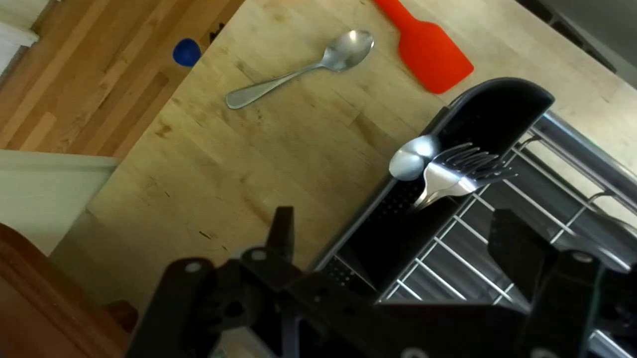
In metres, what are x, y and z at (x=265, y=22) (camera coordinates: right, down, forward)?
(-0.070, -0.198, 0.457)

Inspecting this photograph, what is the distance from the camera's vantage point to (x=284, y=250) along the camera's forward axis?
0.12 m

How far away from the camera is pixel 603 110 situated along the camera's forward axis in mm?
407

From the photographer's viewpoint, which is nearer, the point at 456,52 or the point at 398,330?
the point at 398,330

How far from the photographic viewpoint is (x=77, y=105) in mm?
1485

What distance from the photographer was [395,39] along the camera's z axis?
0.44 meters

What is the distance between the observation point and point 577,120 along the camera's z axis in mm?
411

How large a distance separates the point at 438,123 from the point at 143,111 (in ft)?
4.67

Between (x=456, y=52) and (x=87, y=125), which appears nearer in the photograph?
(x=456, y=52)

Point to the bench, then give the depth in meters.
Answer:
[298, 143], 0.454 meters

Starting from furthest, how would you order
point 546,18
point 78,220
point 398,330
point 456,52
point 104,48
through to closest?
point 104,48 → point 546,18 → point 78,220 → point 456,52 → point 398,330

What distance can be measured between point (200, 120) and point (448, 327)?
0.44 metres

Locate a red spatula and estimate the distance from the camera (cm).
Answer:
[432, 56], 42.3 cm

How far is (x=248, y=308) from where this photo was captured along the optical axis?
0.12m

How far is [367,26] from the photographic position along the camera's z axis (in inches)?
17.33

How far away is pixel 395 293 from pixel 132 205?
35.4 centimetres

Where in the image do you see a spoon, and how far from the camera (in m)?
[410, 161], 0.277 m

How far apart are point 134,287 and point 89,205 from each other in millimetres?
127

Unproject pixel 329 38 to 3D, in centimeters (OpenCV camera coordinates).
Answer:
(1.0, -17.4, 44.7)

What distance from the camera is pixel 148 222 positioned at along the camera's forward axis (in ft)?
1.58
